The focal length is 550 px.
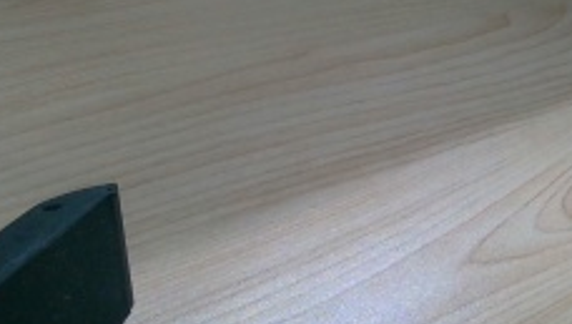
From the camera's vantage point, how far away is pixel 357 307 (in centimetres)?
13.8

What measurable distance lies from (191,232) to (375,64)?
0.417 feet

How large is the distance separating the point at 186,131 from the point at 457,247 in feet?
0.32

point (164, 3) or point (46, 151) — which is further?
point (164, 3)

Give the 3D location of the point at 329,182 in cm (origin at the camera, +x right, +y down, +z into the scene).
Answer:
(1.5, 0.7, 17.7)

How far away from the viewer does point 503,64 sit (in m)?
0.25

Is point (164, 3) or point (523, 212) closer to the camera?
point (523, 212)

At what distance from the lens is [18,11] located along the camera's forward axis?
0.25 meters

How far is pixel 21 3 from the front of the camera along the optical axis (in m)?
0.26

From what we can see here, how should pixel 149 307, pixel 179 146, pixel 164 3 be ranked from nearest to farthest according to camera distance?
pixel 149 307 → pixel 179 146 → pixel 164 3

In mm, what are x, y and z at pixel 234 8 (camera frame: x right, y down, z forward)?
(-25, -76, 276)

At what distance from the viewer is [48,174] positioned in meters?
0.17

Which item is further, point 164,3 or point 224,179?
point 164,3

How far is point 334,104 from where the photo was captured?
21.4 cm

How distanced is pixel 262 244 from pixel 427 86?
0.12m

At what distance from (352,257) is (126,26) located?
15.9 centimetres

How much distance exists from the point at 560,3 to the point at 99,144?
0.937ft

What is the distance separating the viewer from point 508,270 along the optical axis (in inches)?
5.97

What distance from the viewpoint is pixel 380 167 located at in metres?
0.18

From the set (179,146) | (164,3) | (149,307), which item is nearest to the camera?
(149,307)

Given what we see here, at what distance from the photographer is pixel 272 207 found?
166 millimetres

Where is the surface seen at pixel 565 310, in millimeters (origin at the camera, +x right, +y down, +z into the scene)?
(76, 41, 141)

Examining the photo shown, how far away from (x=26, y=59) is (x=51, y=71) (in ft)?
0.05
